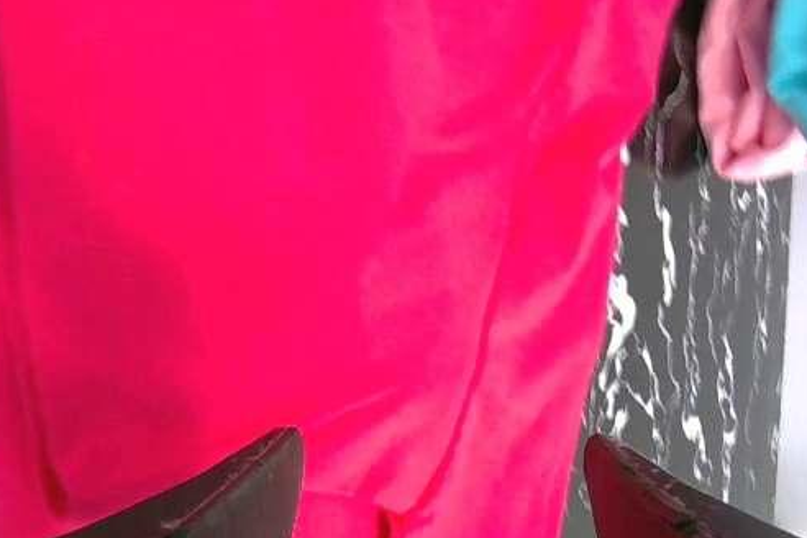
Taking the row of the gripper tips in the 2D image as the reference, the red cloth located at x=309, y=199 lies above it.
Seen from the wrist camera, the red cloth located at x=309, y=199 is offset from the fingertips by 3.8 cm left.
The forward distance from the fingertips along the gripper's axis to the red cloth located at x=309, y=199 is 6.7 cm.
